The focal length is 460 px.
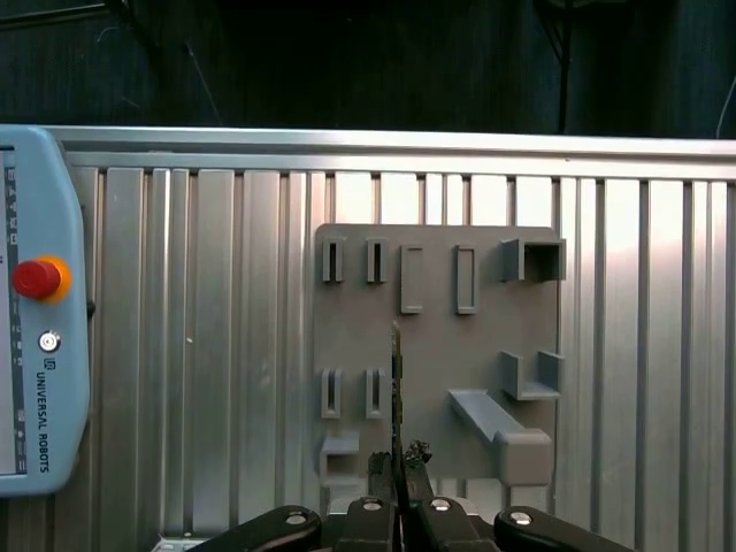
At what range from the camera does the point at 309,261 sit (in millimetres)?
393

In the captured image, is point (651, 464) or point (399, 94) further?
point (399, 94)

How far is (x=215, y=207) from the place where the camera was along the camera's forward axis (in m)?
0.393

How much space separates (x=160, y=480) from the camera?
0.391 meters

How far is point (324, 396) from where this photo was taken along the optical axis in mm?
366

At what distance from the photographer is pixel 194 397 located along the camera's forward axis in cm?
39.1

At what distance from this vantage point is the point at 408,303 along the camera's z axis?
37.8cm

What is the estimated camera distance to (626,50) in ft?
3.938

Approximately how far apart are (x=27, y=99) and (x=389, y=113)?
94.2cm

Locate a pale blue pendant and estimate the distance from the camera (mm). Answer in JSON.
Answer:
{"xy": [40, 345], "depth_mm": 354}

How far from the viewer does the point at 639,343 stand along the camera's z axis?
1.308 feet

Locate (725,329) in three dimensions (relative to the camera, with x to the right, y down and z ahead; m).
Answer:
(0.319, 0.042, 0.400)

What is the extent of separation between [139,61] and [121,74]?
58 mm

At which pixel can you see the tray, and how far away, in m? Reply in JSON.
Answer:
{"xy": [437, 334], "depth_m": 0.389}

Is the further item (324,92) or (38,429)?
(324,92)

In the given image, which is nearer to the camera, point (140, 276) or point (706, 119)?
point (140, 276)

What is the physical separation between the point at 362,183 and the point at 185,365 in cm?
21.9

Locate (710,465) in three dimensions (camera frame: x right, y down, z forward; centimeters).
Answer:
(30.4, 16.2, 39.9)

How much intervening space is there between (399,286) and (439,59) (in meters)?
1.016

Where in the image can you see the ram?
(397, 380)
